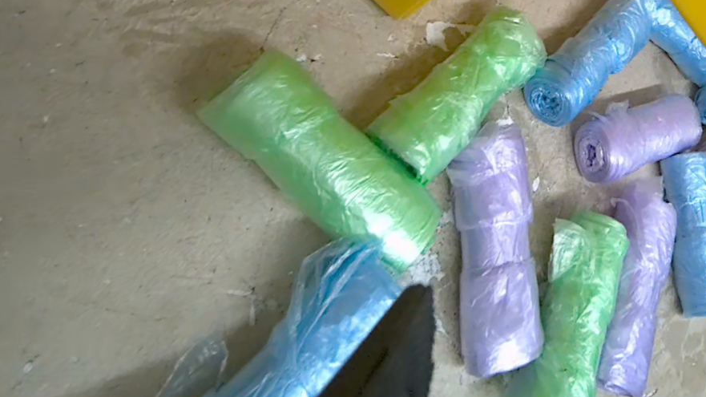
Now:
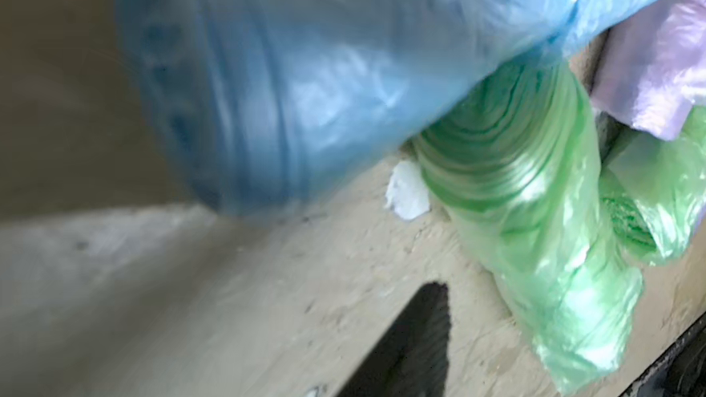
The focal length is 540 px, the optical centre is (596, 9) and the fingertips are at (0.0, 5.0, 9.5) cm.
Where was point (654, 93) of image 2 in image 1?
[486, 349]
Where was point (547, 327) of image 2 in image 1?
out of view
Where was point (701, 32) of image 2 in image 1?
[504, 285]
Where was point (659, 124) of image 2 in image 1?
[513, 359]
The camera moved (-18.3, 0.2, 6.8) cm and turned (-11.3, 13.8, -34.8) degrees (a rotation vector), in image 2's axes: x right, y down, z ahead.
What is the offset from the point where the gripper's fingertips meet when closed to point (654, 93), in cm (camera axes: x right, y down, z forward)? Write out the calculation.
Same point in image 1: (486, 349)
Lens distortion: small
Without the rotation = (486, 349) rotated by (11.3, -13.8, 34.8) degrees = (208, 89)
Disparity in x = 208 - 654 = -446 px
Pixels from centre = 208 - 596 = -388 px
Depth = (focal length * move right - pixels from centre * move ahead) / disparity = (540 * (-18.3) - (-388) * 6.8) / (-446) = (-9882 - (-2638.4)) / (-446) = -7243.6 / (-446) = 16.2 cm
Right of the camera = (x - centre x) * depth / focal length = (654 - 596) * 16.2 / 540 = 1.7 cm
Down from the camera = (y - centre y) * depth / focal length = (93 - 9) * 16.2 / 540 = 2.5 cm
From the fingertips = (right, down, depth) - fingertips = (1.7, 2.5, 16.2) - (0.0, 5.0, 9.5) = (1.7, -2.5, 6.7) cm
Would the fingertips close on that exact spot? no
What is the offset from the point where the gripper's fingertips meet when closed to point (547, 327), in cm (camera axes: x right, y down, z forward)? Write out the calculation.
Same point in image 1: out of view, so can't triangulate
Estimated depth ~ 14.3 cm
Right of the camera ~ -1.3 cm
Down from the camera ~ 7.9 cm
From the fingertips = (right, down, depth) - fingertips = (-1.3, 7.9, 14.3) - (0.0, 5.0, 9.5) = (-1.3, 2.9, 4.8) cm
Would the fingertips close on that exact spot? no
